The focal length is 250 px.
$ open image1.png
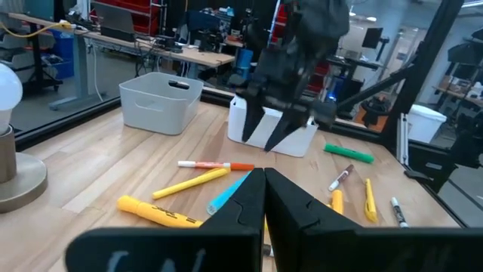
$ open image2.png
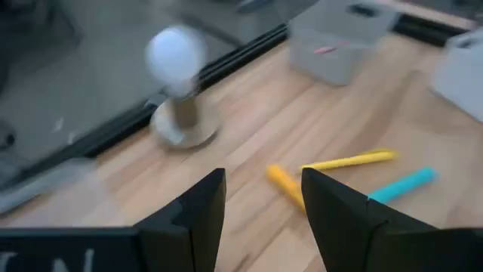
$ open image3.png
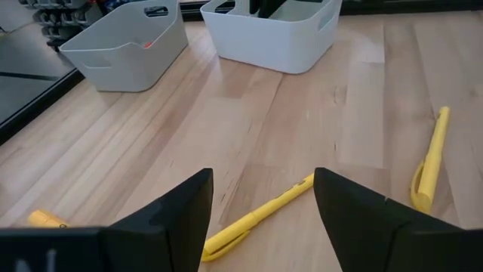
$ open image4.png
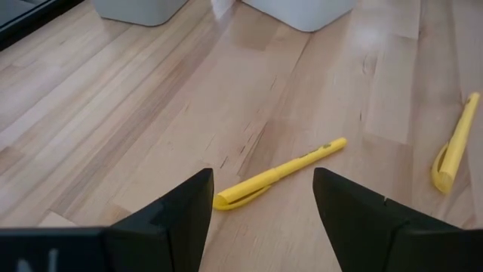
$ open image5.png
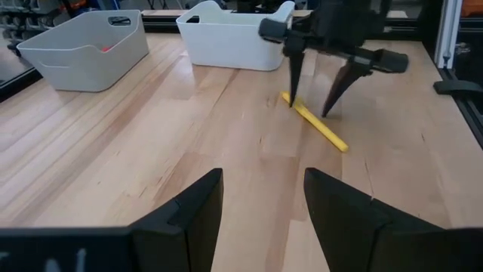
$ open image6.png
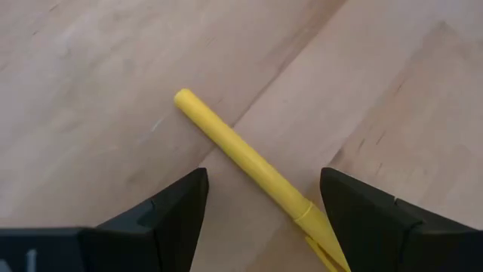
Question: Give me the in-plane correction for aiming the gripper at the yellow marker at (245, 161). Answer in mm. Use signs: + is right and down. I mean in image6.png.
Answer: -9, -10

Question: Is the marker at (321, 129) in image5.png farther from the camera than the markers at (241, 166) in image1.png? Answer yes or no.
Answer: No

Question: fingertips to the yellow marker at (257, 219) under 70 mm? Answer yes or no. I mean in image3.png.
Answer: No

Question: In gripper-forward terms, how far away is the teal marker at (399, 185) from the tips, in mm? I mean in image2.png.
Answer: 161

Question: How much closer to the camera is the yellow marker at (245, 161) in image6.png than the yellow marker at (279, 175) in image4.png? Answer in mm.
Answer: 108

